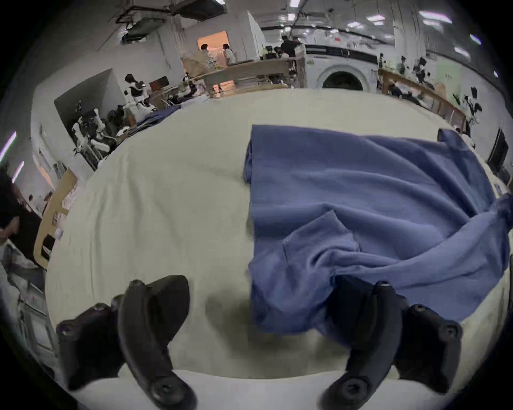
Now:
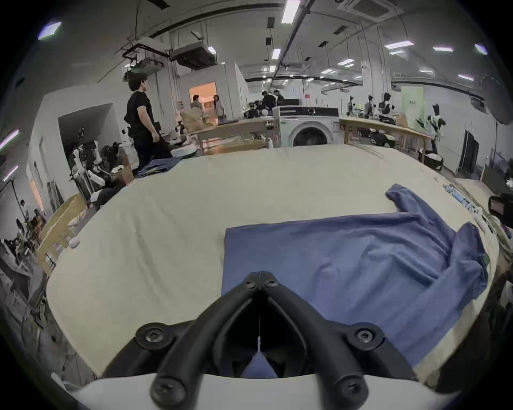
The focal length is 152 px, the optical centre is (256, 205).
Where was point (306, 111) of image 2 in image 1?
[338, 52]
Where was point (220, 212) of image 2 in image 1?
[205, 180]
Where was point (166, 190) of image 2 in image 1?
[147, 147]
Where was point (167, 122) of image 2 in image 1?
[175, 75]
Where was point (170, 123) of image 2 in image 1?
[178, 76]
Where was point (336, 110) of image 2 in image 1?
[374, 56]
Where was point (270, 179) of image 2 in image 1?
[301, 122]
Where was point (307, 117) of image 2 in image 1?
[339, 59]
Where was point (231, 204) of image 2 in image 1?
[229, 164]
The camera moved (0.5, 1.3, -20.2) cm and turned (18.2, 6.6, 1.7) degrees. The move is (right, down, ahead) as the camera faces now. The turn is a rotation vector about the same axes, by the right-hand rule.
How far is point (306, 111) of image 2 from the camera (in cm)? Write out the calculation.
In image 1: (338, 52)
Lens distortion: too large to triangulate
Depth by eye: about 112.8 cm
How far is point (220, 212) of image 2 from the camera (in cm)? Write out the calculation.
In image 1: (205, 180)
Lens distortion: small
Corrected for the turn = (205, 180) rotated by (-18.2, -6.6, -1.7) degrees = (184, 231)
Disparity in x = 184 - 220 = -36 px
Pixels from centre = 184 - 256 = -72 px
Depth = (focal length * move right - pixels from centre * move ahead) / disparity = (152 * 0.5 - (-72) * (-20.2)) / (-36) = (76 - 1454.4) / (-36) = -1378.4 / (-36) = 38.3 cm
